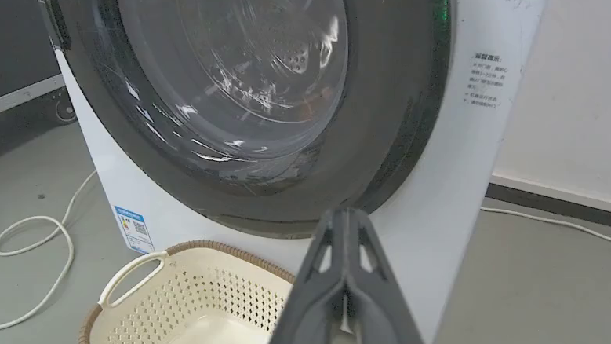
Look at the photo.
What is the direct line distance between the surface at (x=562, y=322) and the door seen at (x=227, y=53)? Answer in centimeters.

72.5cm.

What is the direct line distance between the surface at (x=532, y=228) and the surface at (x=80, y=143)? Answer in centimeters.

131.5cm.

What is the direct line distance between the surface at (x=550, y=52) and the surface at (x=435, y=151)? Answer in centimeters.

56.1cm.

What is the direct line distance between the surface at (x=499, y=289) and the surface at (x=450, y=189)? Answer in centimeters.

44.7cm.

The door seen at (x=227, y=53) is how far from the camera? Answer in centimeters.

48.7cm.

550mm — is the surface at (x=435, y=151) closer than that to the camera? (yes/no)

Yes.

